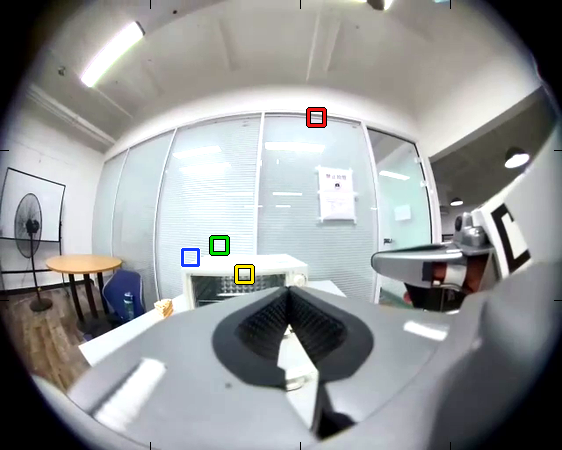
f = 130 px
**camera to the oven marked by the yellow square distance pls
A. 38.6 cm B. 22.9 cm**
A

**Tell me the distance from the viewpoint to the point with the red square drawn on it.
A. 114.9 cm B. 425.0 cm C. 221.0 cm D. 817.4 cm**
A

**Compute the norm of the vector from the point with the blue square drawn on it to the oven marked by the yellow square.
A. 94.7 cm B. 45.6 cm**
A

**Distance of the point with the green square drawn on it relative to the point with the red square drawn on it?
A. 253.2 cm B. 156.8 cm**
B

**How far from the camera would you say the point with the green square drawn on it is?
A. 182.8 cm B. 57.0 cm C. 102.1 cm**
C

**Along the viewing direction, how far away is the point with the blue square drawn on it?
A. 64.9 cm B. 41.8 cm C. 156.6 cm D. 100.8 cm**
D

